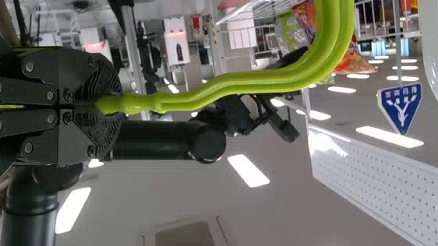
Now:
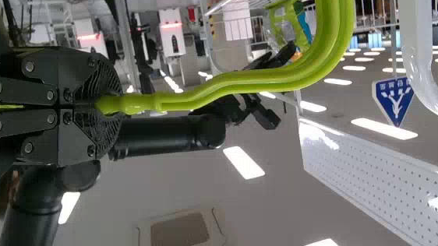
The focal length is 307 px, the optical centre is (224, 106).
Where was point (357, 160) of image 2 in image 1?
[368, 167]
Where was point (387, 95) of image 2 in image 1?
[393, 103]
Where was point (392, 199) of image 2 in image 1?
[404, 206]
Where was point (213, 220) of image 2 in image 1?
[218, 229]
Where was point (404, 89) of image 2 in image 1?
[410, 97]
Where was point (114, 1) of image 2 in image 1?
[121, 10]
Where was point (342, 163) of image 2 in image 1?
[352, 169]
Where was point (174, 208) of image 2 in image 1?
[179, 216]
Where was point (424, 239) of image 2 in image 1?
out of view
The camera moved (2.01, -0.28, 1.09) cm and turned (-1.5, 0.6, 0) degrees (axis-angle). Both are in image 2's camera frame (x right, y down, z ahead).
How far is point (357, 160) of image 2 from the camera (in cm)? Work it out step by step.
Same point in image 1: (368, 167)
Lens distortion: small
With the camera's turn undone = (368, 167) rotated by (1.5, -0.6, 0) degrees = (363, 158)
Parallax in x = 363 − 357 = 6 px, too small to triangulate
Depth ≈ 73.0 cm
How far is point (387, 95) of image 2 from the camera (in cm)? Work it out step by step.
Same point in image 1: (393, 103)
Lens distortion: small
With the camera's turn undone = (393, 103) rotated by (1.5, -0.6, 0) degrees = (389, 95)
Parallax in x = 389 − 387 = 2 px, too small to triangulate
Depth ≈ 290.9 cm
